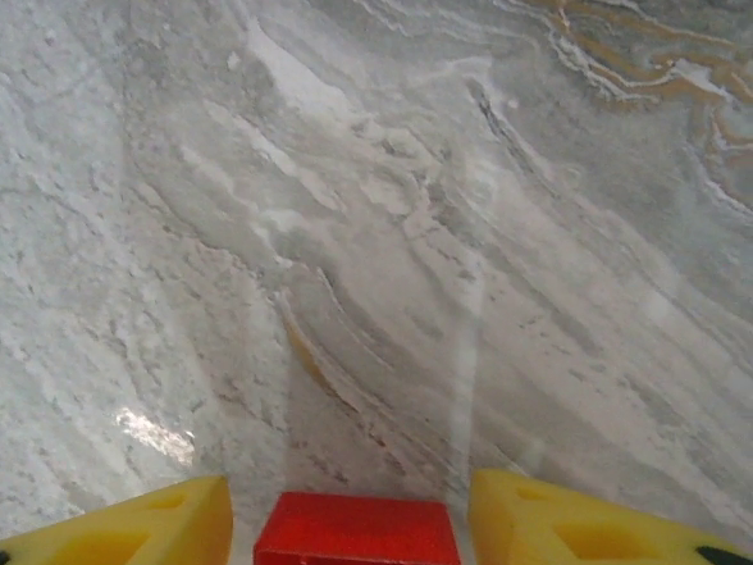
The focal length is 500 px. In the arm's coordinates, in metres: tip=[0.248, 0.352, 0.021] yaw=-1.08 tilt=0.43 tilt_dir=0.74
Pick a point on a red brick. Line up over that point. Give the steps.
Red brick: at (356, 554)
Where the gripper would land: (350, 497)
Offset right in the image ≈ 0.003 m
Offset up in the image ≈ -0.004 m
Image right, in the arm's axes = (cos(yaw), sin(yaw)) = (cos(-1.08), sin(-1.08)) = (0.471, -0.882)
Image up, in the arm's axes = (-sin(yaw), cos(yaw)) = (0.882, 0.471)
Move = offset right × image right + offset up × image up = 0.003 × (0.471, -0.882) + (-0.004) × (0.882, 0.471) = (-0.002, -0.005) m
Goal = tip + move = (0.248, 0.352) + (-0.002, -0.005) = (0.246, 0.347) m
Distance to move = √((-0.002)² + (-0.005)²) = 0.005 m
Lined up before moving (within 0.02 m)? 0.005 < 0.02, so yes
